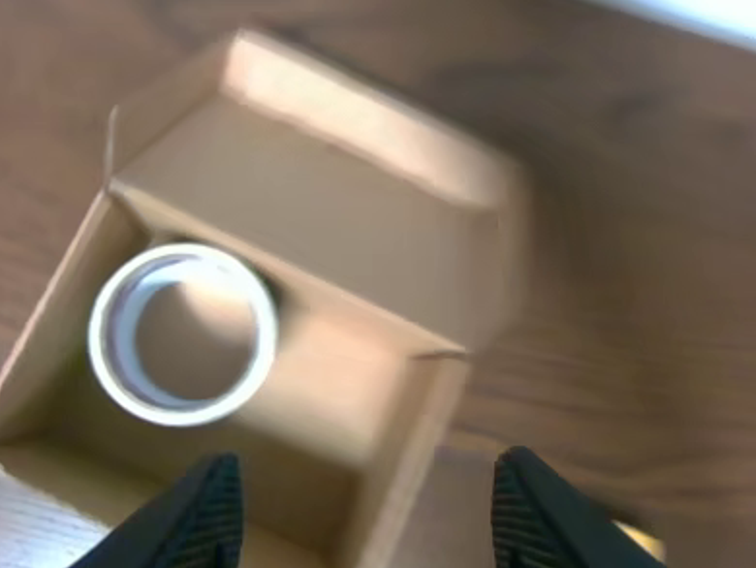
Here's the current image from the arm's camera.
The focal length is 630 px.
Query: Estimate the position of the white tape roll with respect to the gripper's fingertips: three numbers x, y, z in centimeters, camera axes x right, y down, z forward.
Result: (-10.1, -3.5, 24.0)
